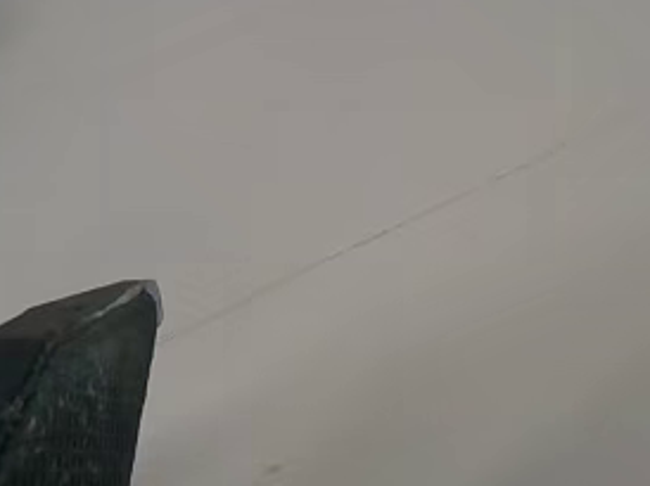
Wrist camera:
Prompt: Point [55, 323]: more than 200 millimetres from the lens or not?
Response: no

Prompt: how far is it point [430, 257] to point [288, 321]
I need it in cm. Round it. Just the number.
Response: 4

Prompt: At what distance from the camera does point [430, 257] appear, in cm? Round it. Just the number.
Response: 21

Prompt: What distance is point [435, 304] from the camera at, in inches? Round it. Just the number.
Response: 8

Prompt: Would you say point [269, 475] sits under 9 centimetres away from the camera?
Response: no

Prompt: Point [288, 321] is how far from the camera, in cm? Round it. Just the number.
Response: 19

